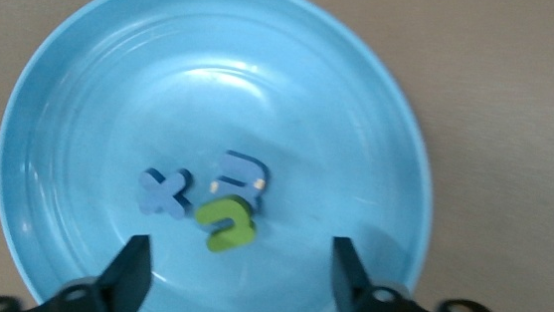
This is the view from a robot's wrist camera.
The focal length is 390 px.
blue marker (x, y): Blue marker not visible.
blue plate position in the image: (73, 74)
